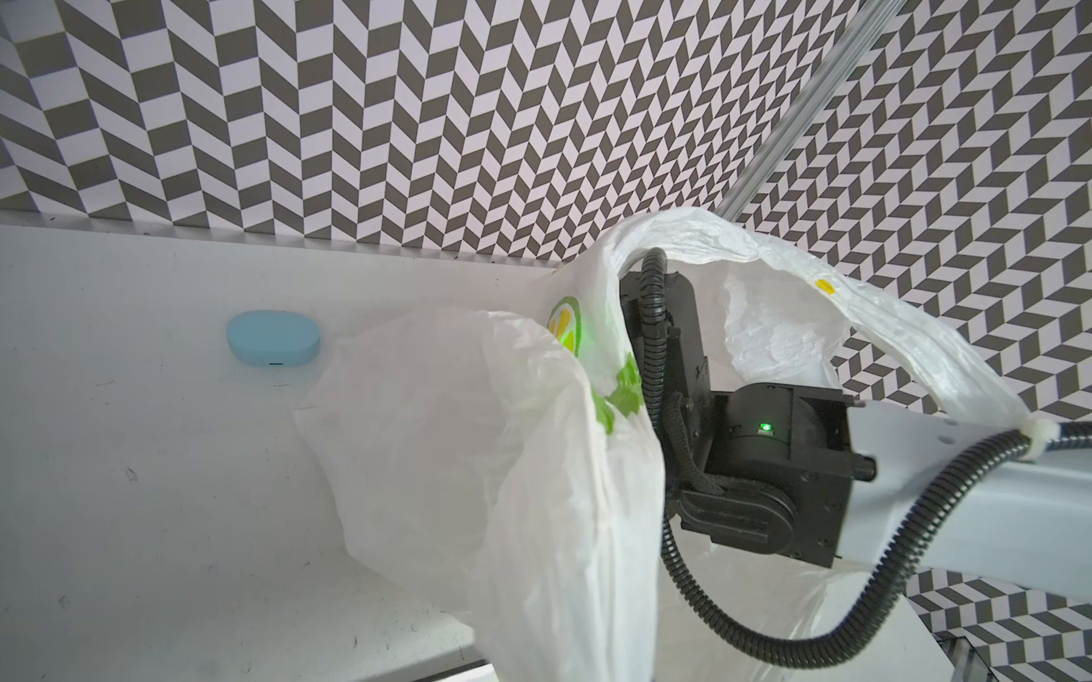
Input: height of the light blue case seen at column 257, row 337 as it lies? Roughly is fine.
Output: 17 mm
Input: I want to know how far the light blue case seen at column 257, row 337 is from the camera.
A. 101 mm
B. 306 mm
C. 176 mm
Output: B.
